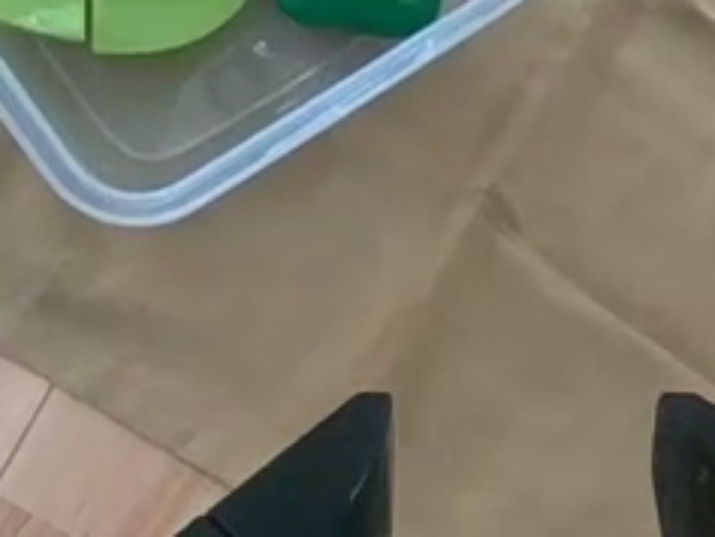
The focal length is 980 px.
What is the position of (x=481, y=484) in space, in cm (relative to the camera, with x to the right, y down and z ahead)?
(4.1, 7.0, 31.7)

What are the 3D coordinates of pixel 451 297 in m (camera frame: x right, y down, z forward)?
(0.032, 0.010, 0.323)

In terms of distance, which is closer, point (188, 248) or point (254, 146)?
point (254, 146)

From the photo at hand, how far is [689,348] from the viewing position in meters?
0.336

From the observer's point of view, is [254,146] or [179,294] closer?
[254,146]

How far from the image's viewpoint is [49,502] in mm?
294

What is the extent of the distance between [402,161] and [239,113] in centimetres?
5.5

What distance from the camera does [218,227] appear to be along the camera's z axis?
313 millimetres

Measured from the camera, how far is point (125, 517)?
0.977 ft

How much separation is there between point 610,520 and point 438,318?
0.090 meters

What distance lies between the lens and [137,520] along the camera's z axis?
298 millimetres

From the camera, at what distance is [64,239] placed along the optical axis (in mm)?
304

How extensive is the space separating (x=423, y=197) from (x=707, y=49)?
0.125 meters

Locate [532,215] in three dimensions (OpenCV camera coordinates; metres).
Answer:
(0.060, -0.018, 0.331)

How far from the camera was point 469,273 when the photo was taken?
325 mm

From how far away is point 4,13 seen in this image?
28.4 centimetres

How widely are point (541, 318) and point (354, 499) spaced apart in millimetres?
256

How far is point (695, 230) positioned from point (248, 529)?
0.301 metres

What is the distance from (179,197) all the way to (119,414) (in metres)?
0.084

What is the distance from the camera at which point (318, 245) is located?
0.317 meters

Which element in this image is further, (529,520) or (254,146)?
(529,520)
